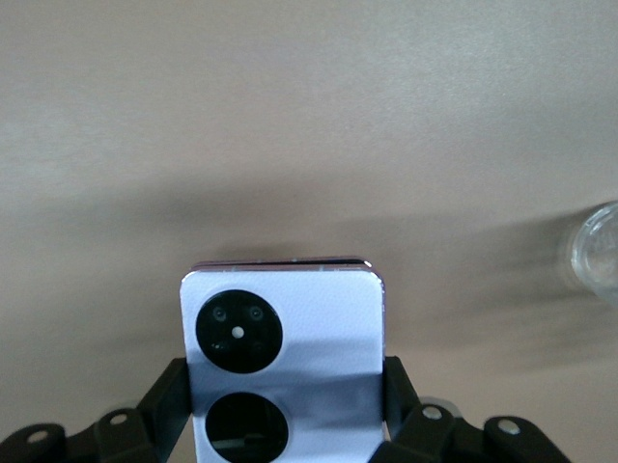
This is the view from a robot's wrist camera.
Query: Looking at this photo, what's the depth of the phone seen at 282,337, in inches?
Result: Approximately 4.9 in.
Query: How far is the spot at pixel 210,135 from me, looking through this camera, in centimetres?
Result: Approximately 21.1 cm.
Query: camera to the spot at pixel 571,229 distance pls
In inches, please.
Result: Approximately 8.7 in.
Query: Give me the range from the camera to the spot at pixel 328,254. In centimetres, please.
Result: Approximately 22.6 cm.
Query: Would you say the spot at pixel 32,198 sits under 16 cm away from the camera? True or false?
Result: False.
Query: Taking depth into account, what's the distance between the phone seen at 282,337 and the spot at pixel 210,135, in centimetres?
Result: Approximately 13.3 cm.
